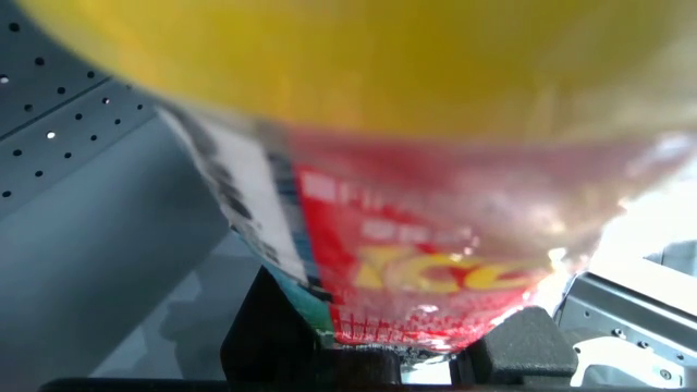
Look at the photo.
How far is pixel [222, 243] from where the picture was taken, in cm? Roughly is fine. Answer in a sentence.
The z-distance from the camera to pixel [222, 243] is 26 centimetres.
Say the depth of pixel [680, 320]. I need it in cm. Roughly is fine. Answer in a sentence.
Pixel [680, 320] sits 39 centimetres from the camera.
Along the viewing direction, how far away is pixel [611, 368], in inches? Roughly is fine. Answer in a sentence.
Measured from the camera, pixel [611, 368] is 15 inches away.
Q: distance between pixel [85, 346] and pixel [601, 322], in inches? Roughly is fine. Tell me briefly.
Straight-line distance, pixel [85, 346] to pixel [601, 322]: 20 inches.
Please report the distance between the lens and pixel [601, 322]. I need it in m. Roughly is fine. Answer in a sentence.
Pixel [601, 322] sits 0.41 metres from the camera.
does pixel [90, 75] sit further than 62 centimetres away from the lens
No.
